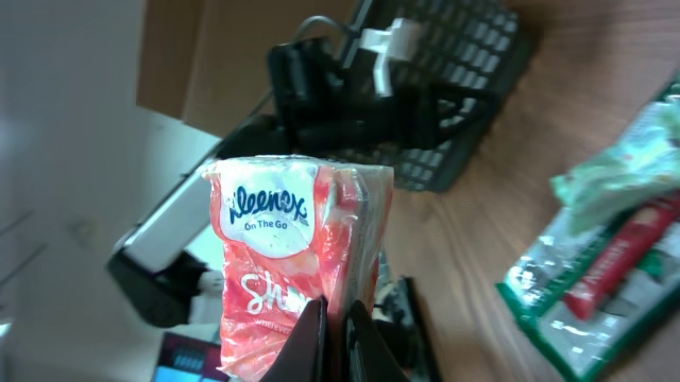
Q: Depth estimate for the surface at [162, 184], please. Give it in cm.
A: approximately 259.8 cm
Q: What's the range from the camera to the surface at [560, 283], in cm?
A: approximately 34.5 cm
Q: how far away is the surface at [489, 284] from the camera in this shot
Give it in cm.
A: approximately 46.2 cm
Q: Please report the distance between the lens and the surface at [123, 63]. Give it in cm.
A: approximately 229.5 cm
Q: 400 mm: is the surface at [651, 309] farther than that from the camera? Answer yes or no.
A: no
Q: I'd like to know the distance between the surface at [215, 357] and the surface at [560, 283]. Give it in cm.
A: approximately 151.4 cm
